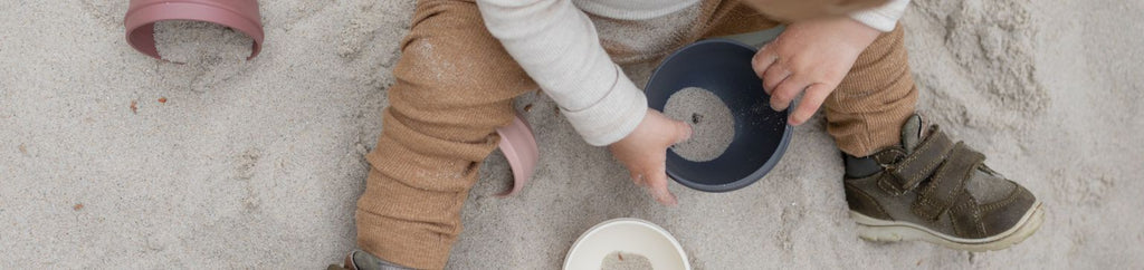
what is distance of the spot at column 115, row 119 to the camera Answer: 87.0cm.
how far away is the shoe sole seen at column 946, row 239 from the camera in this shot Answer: 88.9cm.
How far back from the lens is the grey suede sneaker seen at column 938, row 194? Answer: 87.2cm.
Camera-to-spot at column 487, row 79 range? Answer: 79.5cm.
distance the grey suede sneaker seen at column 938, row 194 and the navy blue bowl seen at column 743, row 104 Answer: 14.8cm.
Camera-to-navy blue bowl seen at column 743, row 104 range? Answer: 89.1cm.
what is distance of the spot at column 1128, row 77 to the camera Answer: 96.5cm.
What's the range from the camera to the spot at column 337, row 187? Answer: 88.4cm.
